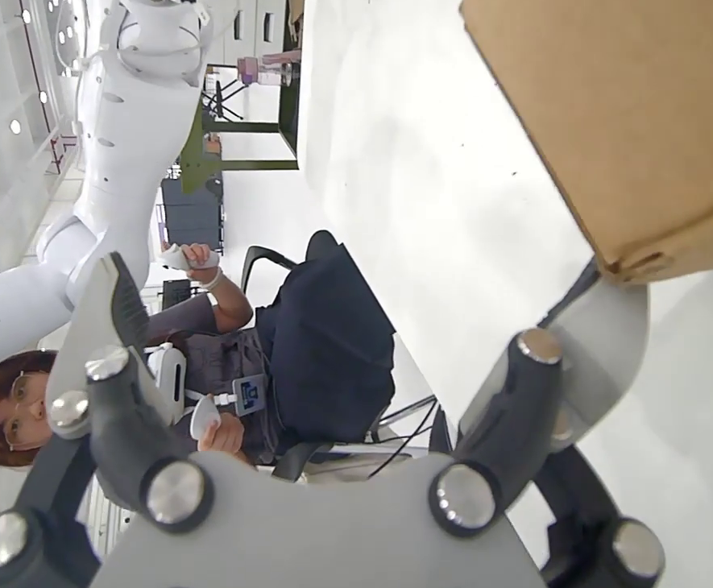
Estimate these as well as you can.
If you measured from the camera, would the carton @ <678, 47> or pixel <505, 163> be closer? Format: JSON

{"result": "carton @ <678, 47>"}

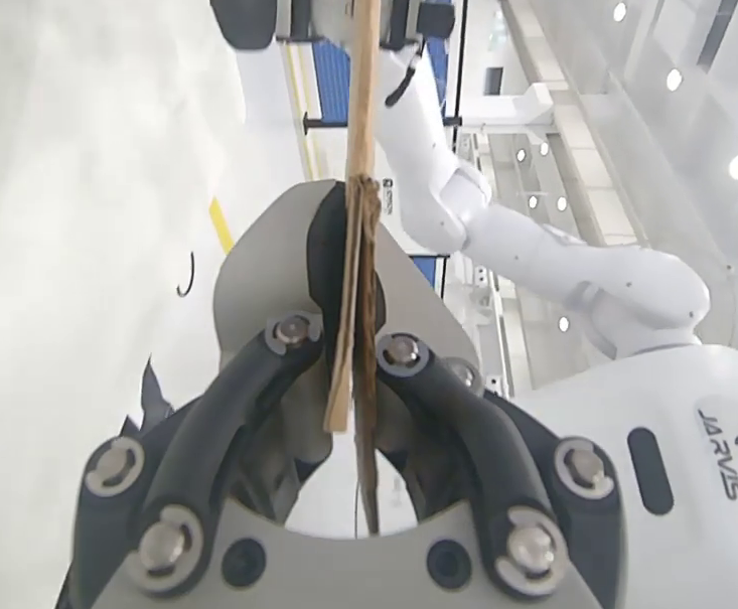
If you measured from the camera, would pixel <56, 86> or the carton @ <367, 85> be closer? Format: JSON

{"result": "carton @ <367, 85>"}

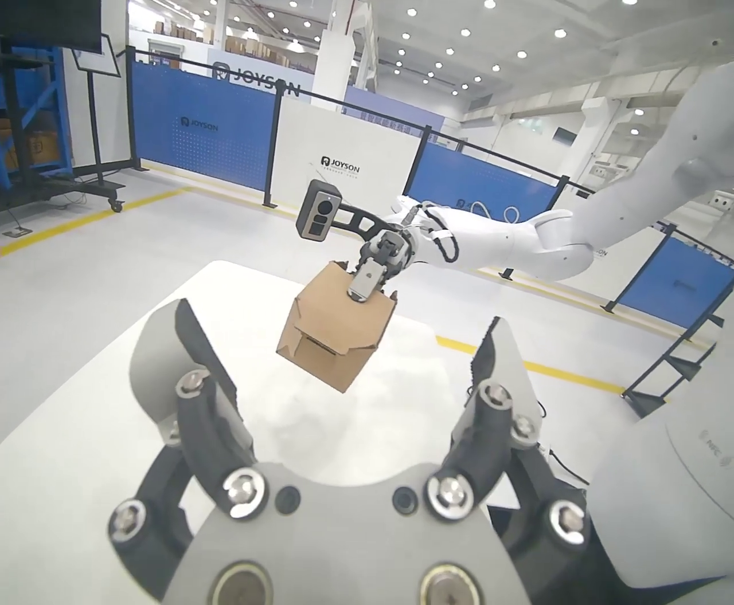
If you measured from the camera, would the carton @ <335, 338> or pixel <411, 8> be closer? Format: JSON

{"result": "carton @ <335, 338>"}

